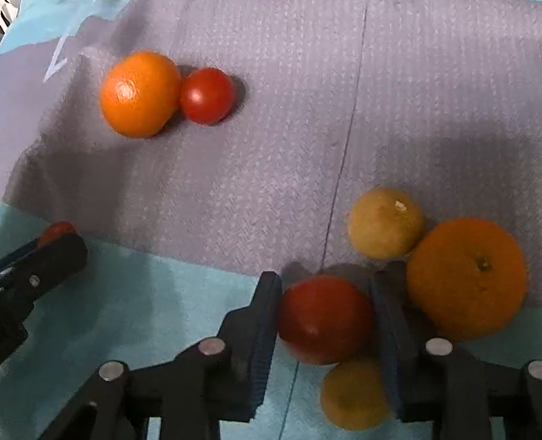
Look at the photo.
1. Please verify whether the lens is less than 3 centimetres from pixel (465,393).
no
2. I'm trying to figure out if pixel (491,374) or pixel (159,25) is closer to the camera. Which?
In this photo, of pixel (491,374) and pixel (159,25), the one closer to the camera is pixel (491,374).
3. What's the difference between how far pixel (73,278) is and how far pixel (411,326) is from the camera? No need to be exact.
With pixel (411,326) set to zero depth, pixel (73,278) sits at 7 centimetres.
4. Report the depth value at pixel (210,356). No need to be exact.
Seen from the camera, pixel (210,356) lies at a depth of 8 centimetres.
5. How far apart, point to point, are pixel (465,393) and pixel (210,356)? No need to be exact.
Between pixel (465,393) and pixel (210,356), the distance is 6 centimetres.
